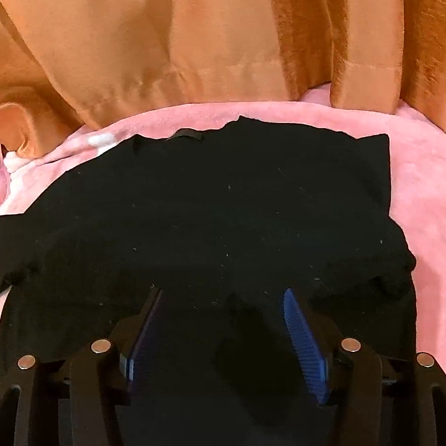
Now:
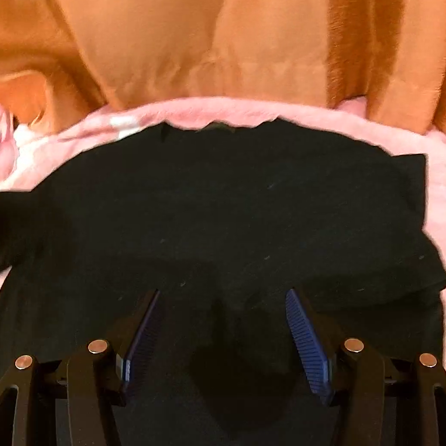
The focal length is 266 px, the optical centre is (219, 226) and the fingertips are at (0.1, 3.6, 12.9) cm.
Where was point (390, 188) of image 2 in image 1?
[354, 173]
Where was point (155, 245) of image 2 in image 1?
[143, 252]
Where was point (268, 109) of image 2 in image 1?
[232, 110]
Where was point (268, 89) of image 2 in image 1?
[229, 91]
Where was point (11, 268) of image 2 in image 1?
[12, 287]
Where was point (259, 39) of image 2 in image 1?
[211, 45]
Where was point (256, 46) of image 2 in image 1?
[210, 51]
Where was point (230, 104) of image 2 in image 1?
[196, 110]
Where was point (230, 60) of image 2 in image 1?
[188, 69]
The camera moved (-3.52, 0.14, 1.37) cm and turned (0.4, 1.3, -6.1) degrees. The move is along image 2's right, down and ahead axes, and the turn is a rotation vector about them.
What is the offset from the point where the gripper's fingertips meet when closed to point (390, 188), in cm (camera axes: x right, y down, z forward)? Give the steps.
Same point in image 1: (354, 173)
Lens distortion: too large to triangulate
Depth by eye ≈ 17.7 cm
Right of the camera ≈ 13.5 cm
Down from the camera ≈ -3.0 cm
Offset = (right, down, depth) - fingertips = (13.5, -3.0, 17.7) - (0.1, 3.6, 12.9) = (13.4, -6.6, 4.8) cm
Is that point where the fingertips would close? no
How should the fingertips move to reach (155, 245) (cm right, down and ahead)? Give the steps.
Same point in image 1: (143, 252)
Lens distortion: too large to triangulate
Depth by eye ≈ 18.6 cm
Right of the camera = (x - centre x) × depth / focal length = (155 - 219) × 18.6 / 266 = -4.5 cm
Down from the camera = (y - centre y) × depth / focal length = (245 - 226) × 18.6 / 266 = 1.3 cm
Offset = (right, down, depth) - fingertips = (-4.5, 1.3, 18.6) - (0.1, 3.6, 12.9) = (-4.6, -2.3, 5.7) cm
Is that point where the fingertips would close? no
